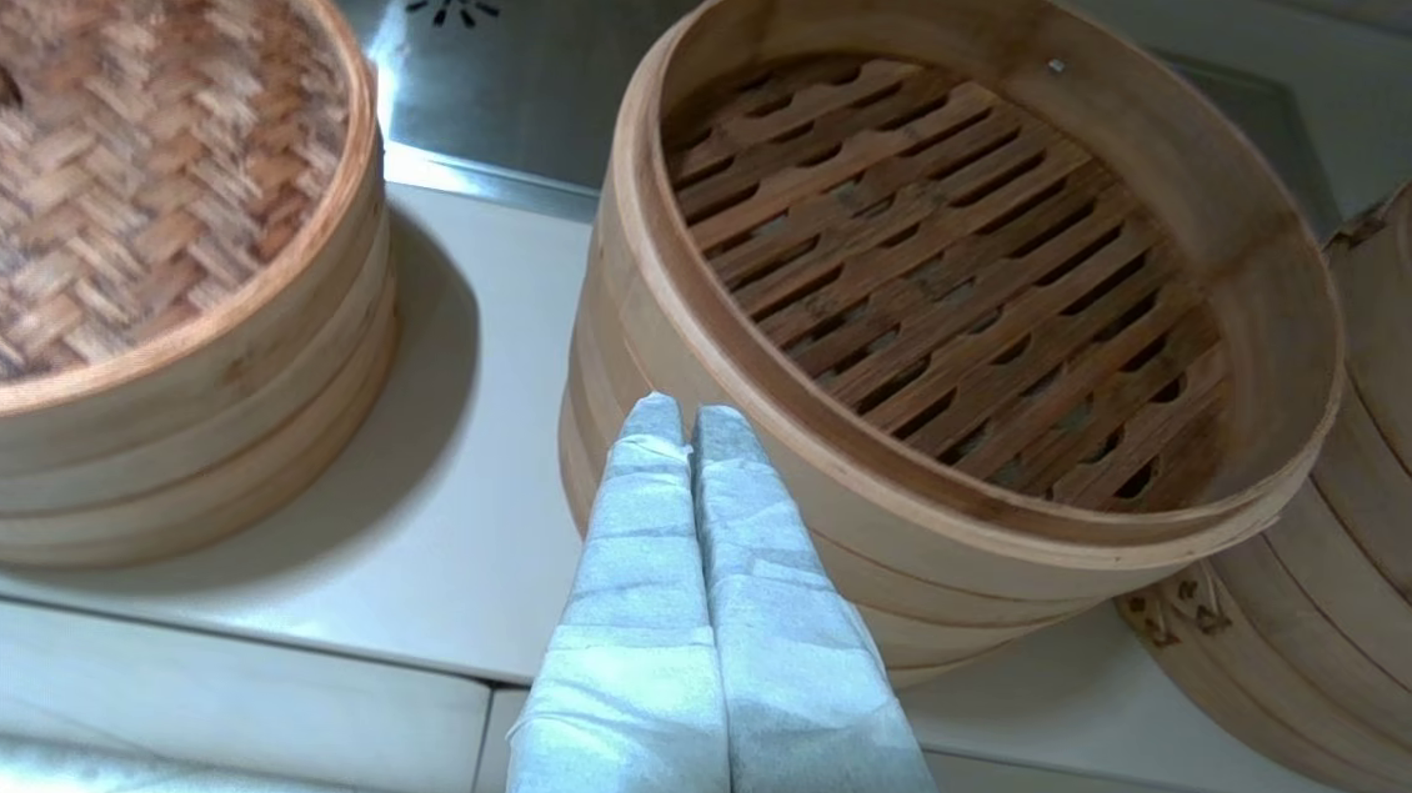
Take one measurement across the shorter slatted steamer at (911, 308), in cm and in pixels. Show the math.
Physical span ≈ 23.9 cm
Edges: (608, 164), (1294, 491)
Span in the image = √((1294 - 608)² + (491 - 164)²) = 760 px
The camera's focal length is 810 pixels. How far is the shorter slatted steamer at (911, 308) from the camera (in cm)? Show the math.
Depth = focal length × physical span / span in the image = 810 × 23.9 / 760 = 25.5 cm
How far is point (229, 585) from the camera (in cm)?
38.6
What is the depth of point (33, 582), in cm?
37.3
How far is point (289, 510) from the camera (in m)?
0.402
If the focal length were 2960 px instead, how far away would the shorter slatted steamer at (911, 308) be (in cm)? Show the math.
Depth = focal length × physical span / span in the image = 2960 × 23.9 / 760 = 93.1 cm
